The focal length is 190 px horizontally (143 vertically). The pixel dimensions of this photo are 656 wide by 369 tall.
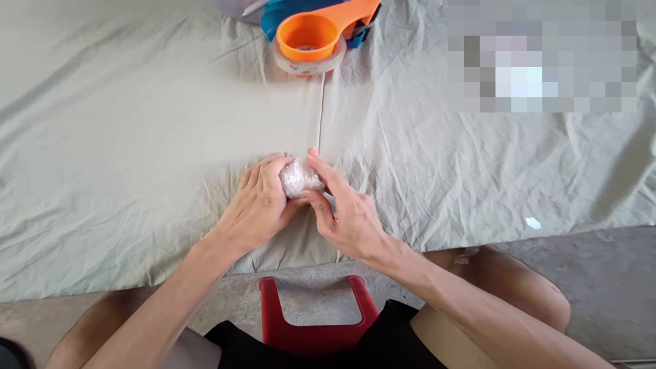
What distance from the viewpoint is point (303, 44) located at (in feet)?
0.878

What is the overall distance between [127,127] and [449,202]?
0.482 meters

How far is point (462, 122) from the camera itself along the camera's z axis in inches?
13.04

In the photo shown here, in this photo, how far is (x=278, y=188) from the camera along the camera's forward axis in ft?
0.678

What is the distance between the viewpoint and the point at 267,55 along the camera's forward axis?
26.9 centimetres

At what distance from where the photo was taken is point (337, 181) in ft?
0.655

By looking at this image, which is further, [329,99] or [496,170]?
[496,170]

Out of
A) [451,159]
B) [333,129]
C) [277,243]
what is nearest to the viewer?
[277,243]

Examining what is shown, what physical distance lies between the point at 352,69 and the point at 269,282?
0.841m

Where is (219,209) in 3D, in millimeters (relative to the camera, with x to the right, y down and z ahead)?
(-148, 46, 240)

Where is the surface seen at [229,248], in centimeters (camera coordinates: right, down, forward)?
(-10.4, 9.1, 19.2)

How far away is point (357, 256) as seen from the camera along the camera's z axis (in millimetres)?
221

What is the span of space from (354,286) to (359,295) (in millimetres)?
46

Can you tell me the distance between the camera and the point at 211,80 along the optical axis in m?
0.248

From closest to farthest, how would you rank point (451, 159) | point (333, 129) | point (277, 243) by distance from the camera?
point (277, 243), point (333, 129), point (451, 159)

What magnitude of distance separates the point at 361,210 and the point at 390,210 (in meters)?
0.116

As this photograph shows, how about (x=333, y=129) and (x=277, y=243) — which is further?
(x=333, y=129)

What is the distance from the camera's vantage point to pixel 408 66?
1.049 ft

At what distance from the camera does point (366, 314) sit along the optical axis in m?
0.592

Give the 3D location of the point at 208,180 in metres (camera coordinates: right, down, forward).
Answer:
(-0.166, -0.007, 0.238)

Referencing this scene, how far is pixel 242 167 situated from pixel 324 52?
228 mm

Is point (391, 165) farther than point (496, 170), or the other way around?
point (496, 170)

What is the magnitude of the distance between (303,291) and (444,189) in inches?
27.98
